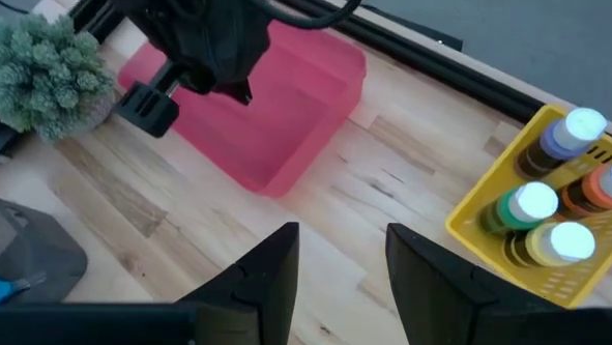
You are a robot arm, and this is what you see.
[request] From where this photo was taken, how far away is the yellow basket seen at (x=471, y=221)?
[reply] 0.329 meters
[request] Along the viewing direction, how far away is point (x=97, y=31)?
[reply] 0.531 meters
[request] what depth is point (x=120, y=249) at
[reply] 0.422 meters
